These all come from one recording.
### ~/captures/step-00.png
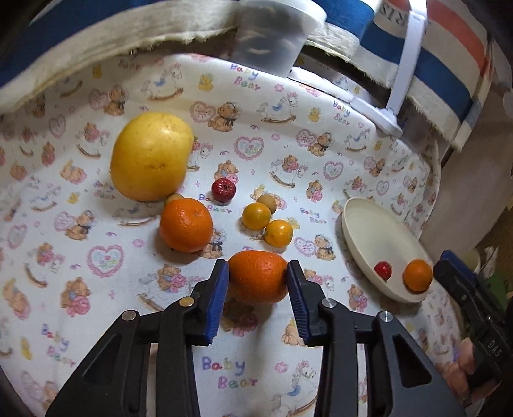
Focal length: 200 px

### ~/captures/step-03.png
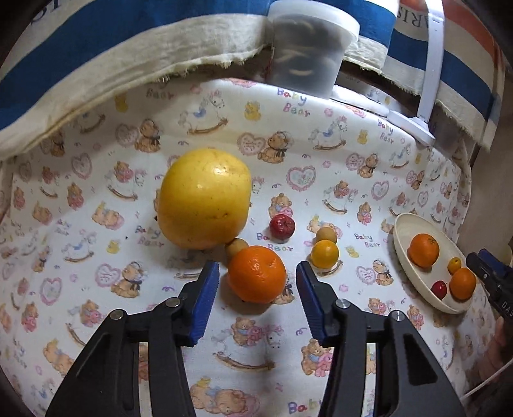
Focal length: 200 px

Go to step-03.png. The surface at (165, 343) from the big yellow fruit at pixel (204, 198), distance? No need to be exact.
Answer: 97 mm.
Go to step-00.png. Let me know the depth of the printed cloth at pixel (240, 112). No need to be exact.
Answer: 197 mm.
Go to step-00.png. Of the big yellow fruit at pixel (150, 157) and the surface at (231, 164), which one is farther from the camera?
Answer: The surface at (231, 164).
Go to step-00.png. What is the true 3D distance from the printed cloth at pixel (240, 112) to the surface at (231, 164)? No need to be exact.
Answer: 67 mm.
